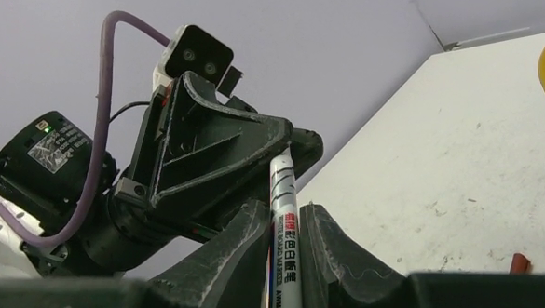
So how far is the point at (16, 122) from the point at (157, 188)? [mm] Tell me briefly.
From the point at (16, 122) to the point at (157, 188) it is 592 mm.
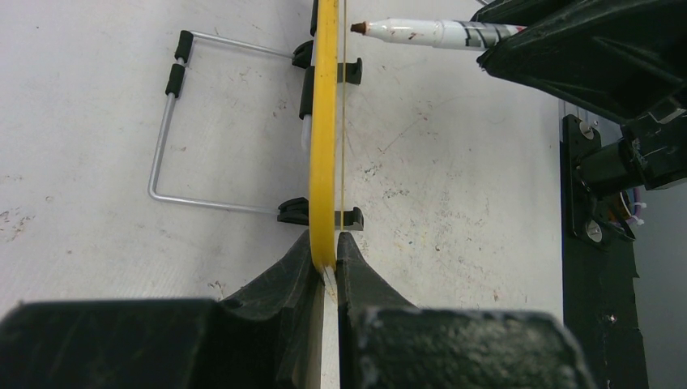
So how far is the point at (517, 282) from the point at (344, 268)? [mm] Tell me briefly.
From the point at (517, 282) to the point at (344, 268) it is 336 mm.
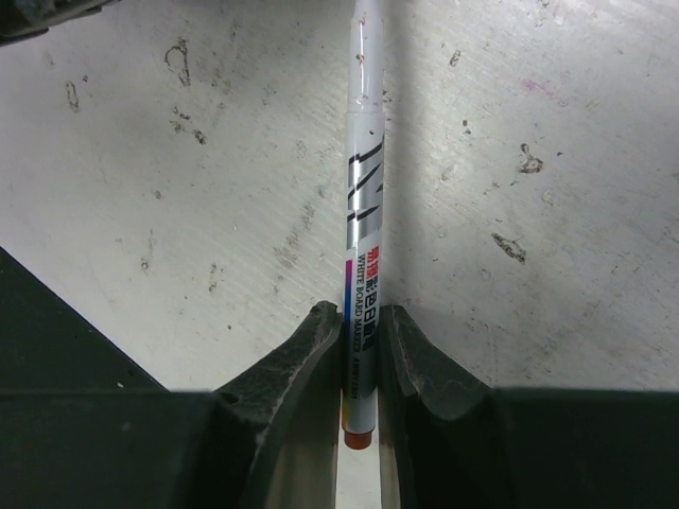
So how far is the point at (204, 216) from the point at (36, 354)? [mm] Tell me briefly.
From the point at (204, 216) to the point at (36, 354) it is 174 mm.
